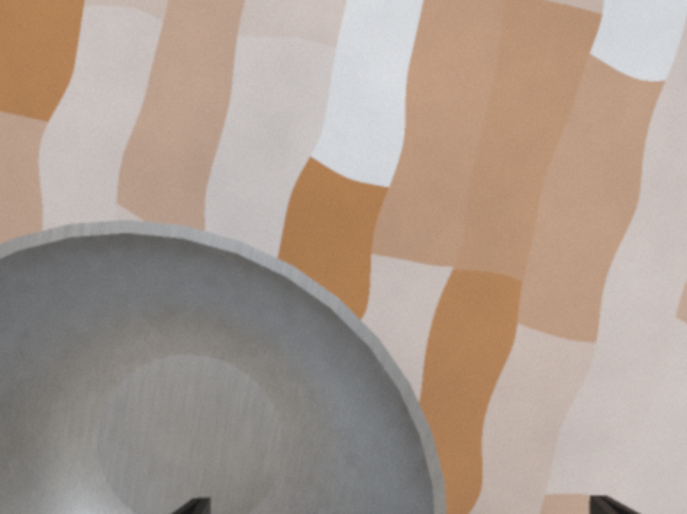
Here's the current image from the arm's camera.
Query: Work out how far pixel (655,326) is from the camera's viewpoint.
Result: 20 centimeters
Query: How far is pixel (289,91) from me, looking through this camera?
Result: 19 centimeters
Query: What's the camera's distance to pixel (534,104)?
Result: 19 centimeters
